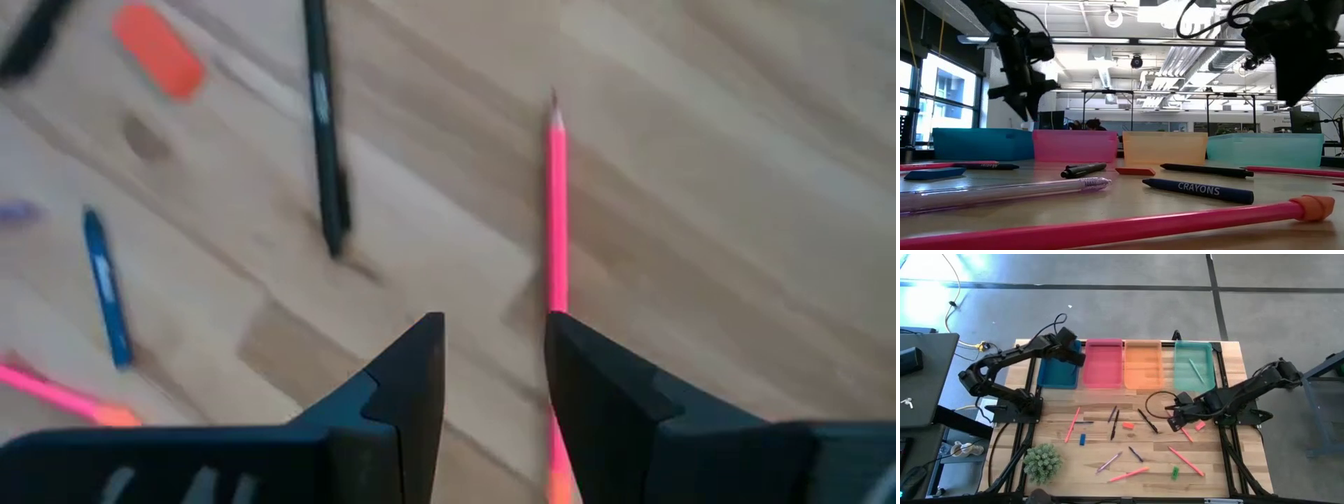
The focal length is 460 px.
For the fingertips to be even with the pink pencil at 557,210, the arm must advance 96 mm.
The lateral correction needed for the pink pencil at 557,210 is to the right.
